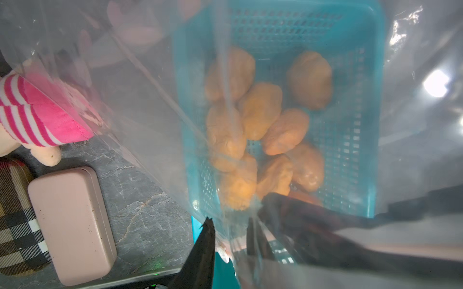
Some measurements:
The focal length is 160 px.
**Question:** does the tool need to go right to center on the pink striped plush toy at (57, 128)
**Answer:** Nope.

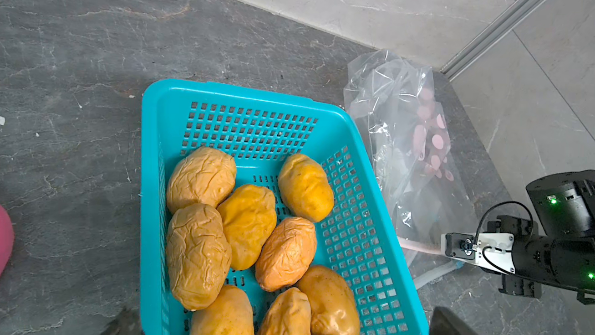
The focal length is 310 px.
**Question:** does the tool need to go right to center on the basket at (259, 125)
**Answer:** Nope.

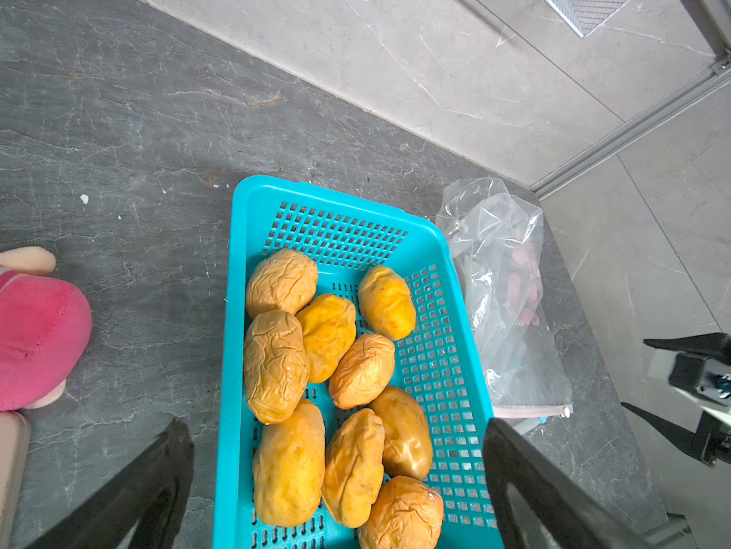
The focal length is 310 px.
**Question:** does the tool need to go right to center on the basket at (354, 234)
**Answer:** Yep.

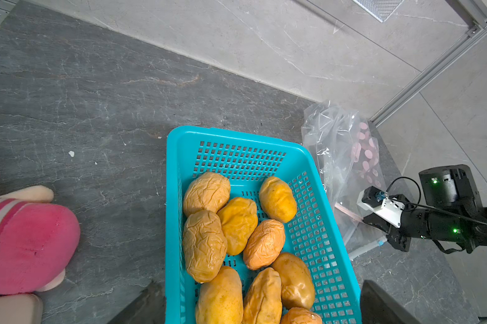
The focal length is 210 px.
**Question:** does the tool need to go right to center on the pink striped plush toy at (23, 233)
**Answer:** Nope.

